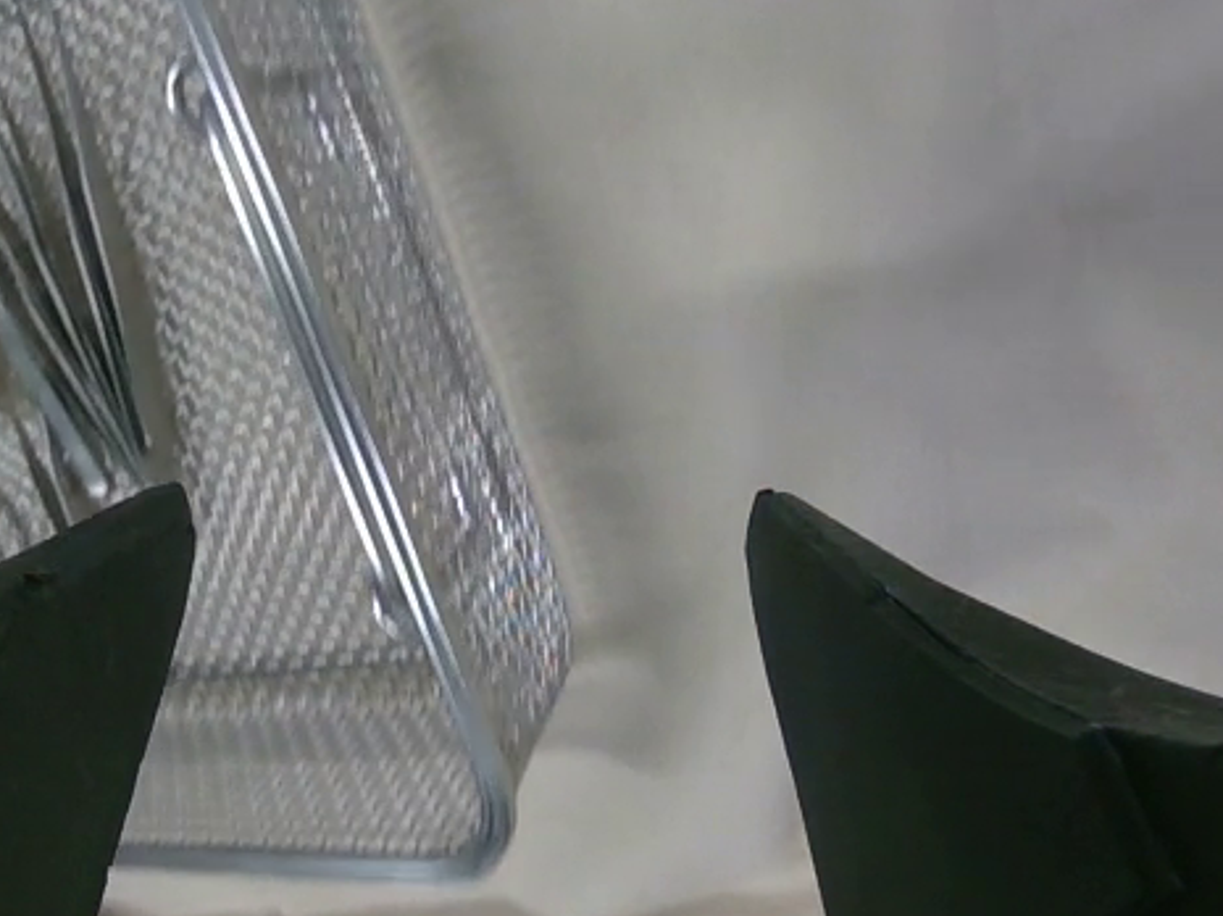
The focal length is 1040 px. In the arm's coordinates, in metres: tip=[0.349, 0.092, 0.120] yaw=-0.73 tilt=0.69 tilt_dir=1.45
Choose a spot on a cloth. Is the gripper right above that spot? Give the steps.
Cloth: pixel (892, 82)
Spot straight below the gripper: (676, 340)
Offset right in the image ≈ 0.041 m
Offset up in the image ≈ 0.057 m
Image right, in the arm's axes = (cos(yaw), sin(yaw)) = (cos(-0.73), sin(-0.73)) = (0.745, -0.667)
Image up, in the arm's axes = (-sin(yaw), cos(yaw)) = (0.667, 0.745)
Move = offset right × image right + offset up × image up = 0.041 × (0.745, -0.667) + 0.057 × (0.667, 0.745) = (0.069, 0.015) m
Target = tip + move = (0.349, 0.092) + (0.069, 0.015) = (0.418, 0.107) m
Distance to move = √(0.069² + 0.015²) = 0.071 m
Lined up (within 0.02 m)? 0.071 ≥ 0.02, so no
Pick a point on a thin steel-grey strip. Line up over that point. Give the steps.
Thin steel-grey strip: pixel (256, 196)
Spot straight below the gripper: (676, 340)
Offset right in the image ≈ -0.062 m
Offset up in the image ≈ 0.037 m
Image right, in the arm's axes = (cos(yaw), sin(yaw)) = (cos(-0.73), sin(-0.73)) = (0.745, -0.667)
Image up, in the arm's axes = (-sin(yaw), cos(yaw)) = (0.667, 0.745)
Move = offset right × image right + offset up × image up = -0.062 × (0.745, -0.667) + 0.037 × (0.667, 0.745) = (-0.022, 0.069) m
Target = tip + move = (0.349, 0.092) + (-0.022, 0.069) = (0.327, 0.161) m
Distance to move = √((-0.022)² + 0.069²) = 0.072 m
Lined up already (within 0.02 m)? 0.072 ≥ 0.02, so no
